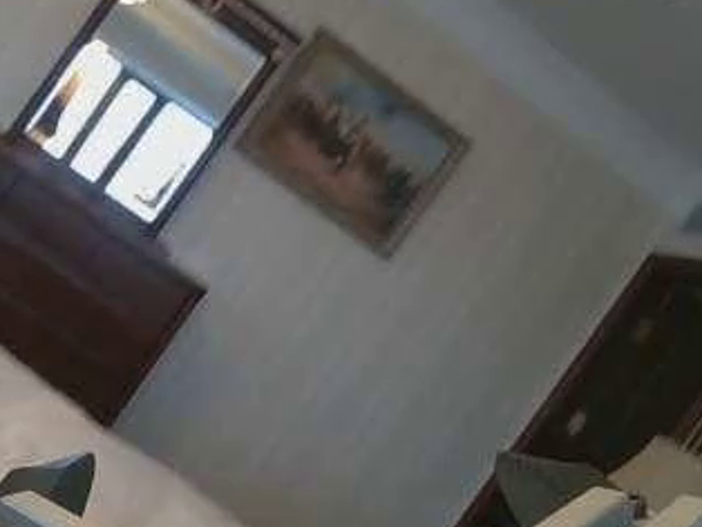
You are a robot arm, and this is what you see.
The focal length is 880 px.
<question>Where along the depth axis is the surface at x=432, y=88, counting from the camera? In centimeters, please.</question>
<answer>approximately 373.1 centimeters</answer>
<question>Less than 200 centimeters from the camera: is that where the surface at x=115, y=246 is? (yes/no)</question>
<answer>no</answer>
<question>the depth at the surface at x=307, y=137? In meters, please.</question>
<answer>approximately 3.606 meters</answer>
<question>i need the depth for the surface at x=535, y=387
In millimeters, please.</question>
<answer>approximately 3978 millimeters</answer>
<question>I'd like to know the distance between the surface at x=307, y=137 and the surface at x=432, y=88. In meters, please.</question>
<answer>approximately 0.570 meters</answer>
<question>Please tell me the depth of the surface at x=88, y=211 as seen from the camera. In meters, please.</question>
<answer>approximately 2.967 meters</answer>
